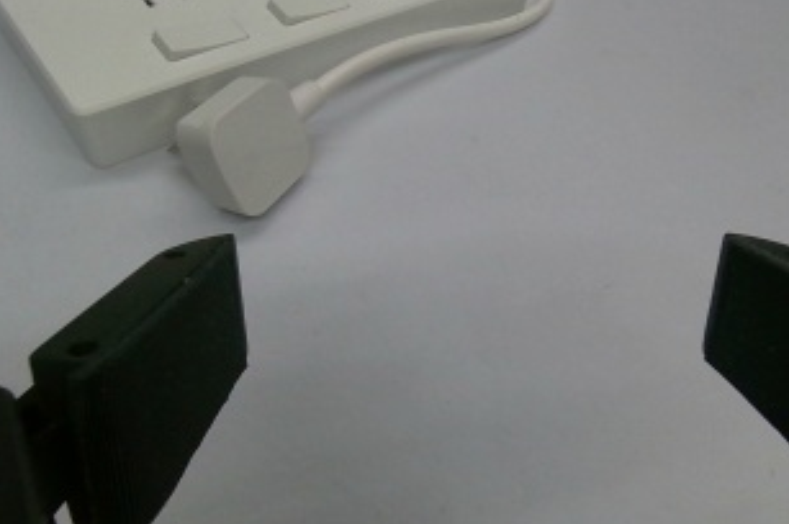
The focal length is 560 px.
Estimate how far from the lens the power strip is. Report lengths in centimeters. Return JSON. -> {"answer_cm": 19.0}
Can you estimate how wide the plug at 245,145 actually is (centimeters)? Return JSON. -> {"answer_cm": 3.9}
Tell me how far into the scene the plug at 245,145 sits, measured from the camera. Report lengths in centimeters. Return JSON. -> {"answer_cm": 16.8}
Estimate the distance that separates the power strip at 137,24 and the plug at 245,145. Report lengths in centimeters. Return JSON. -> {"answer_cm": 6.8}
